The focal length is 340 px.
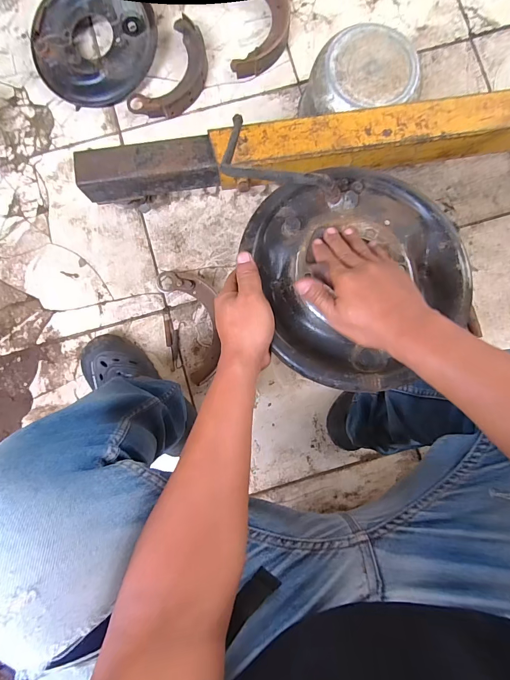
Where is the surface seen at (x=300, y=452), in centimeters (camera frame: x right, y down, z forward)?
(9.1, 22.4, 68.0)

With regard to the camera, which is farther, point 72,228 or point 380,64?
point 72,228

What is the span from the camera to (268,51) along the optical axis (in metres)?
0.716

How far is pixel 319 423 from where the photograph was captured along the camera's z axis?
0.685 m

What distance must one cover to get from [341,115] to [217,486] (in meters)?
0.588

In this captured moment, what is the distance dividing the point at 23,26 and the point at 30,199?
37.5 cm

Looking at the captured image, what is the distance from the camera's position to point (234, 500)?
28.0cm

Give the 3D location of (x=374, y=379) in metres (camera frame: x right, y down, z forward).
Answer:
(0.128, 0.043, 0.365)

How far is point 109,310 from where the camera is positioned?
0.708 metres

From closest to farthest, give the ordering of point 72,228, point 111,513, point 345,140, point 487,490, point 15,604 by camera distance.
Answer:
point 15,604 < point 111,513 < point 487,490 < point 345,140 < point 72,228

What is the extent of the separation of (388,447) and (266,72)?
80.3cm

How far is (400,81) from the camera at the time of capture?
0.607 meters

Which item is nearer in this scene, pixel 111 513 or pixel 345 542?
pixel 111 513

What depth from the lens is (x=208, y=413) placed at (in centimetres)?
30.7

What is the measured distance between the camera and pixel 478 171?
72.2cm

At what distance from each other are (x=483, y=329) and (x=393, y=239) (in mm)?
421

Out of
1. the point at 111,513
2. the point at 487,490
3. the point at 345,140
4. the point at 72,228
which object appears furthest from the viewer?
the point at 72,228

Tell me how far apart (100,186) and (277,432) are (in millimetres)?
546

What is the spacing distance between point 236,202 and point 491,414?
24.12 inches

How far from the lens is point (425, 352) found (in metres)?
0.293

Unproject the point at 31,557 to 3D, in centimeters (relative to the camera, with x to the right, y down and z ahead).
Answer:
(-14.3, 14.0, 22.0)

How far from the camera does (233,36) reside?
735mm

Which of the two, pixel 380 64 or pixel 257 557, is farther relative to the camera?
pixel 380 64
